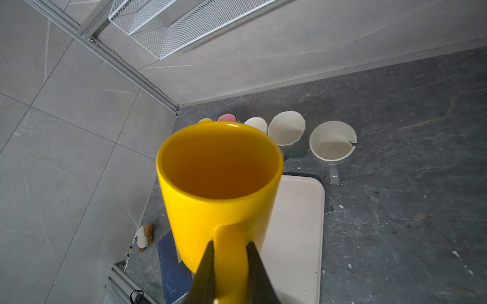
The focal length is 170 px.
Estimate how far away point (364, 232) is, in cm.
34.3
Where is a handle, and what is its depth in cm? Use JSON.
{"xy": [229, 235], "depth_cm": 7.4}
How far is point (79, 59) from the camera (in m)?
0.616
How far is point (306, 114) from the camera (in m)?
0.499
